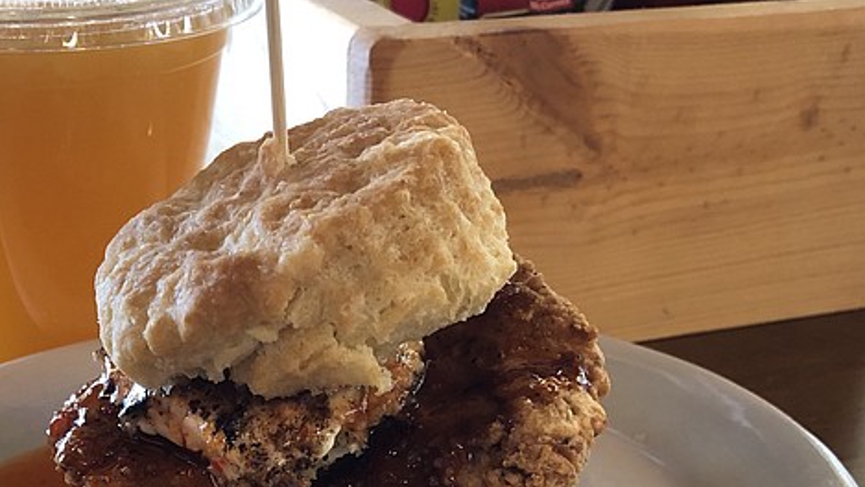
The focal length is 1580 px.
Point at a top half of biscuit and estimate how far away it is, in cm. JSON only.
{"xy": [307, 255], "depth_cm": 26.4}
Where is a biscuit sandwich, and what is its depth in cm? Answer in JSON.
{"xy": [334, 410], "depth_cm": 27.7}
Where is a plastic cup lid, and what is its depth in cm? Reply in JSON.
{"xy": [21, 6], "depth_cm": 34.6}
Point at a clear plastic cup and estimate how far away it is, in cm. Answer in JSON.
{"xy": [32, 107], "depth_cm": 36.5}
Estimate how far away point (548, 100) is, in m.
0.37
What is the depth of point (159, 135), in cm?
38.6
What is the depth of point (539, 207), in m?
0.39
